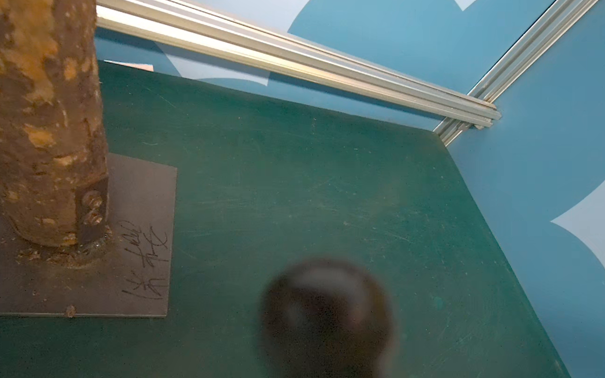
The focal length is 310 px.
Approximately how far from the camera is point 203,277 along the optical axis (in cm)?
27.4

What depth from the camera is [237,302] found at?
0.273 metres

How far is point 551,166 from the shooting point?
20.00 inches

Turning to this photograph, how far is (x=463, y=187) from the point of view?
1.895 ft

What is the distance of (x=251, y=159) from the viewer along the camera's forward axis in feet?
1.231

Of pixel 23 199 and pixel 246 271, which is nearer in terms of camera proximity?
pixel 23 199

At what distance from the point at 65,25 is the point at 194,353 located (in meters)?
0.204

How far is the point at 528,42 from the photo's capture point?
0.531 metres

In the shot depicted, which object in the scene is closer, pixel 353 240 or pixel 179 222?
pixel 179 222

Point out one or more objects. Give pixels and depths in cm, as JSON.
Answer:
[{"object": "tree trunk", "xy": [18, 82], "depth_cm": 13.4}, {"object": "dark base plate", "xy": [136, 209], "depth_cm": 28.2}]

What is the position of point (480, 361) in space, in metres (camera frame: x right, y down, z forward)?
(0.230, 0.207, 0.363)

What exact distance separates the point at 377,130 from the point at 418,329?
1.017 feet

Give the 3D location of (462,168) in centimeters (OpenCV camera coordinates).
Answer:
(33.1, -3.7, 63.9)

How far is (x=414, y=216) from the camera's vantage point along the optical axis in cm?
45.9

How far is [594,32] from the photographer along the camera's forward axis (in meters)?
0.477

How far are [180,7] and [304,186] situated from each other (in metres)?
0.202

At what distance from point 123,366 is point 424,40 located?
525 millimetres

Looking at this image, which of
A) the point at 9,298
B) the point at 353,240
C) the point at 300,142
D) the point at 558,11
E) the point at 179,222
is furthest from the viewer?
the point at 558,11
